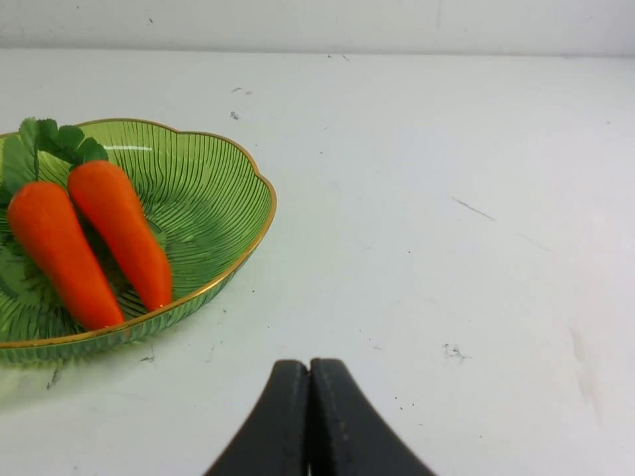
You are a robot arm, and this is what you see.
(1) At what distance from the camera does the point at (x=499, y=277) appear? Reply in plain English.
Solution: 38.3cm from the camera.
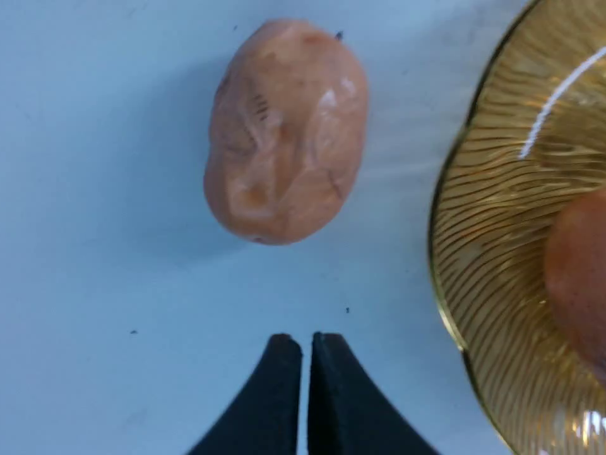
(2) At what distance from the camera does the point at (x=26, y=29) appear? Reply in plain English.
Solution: 28.8cm from the camera.
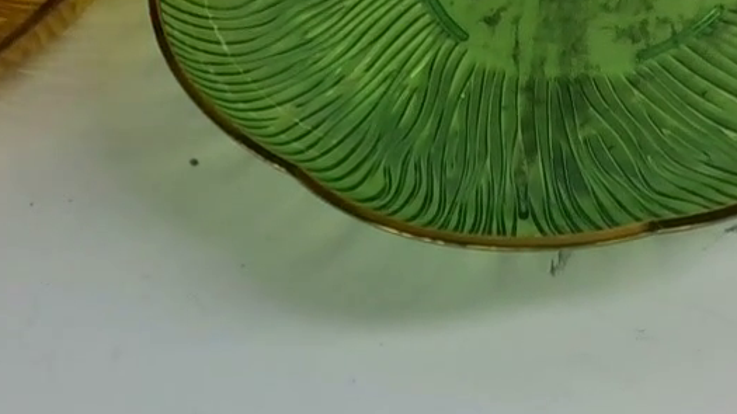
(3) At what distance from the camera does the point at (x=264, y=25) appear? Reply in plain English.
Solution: 38.0cm from the camera.
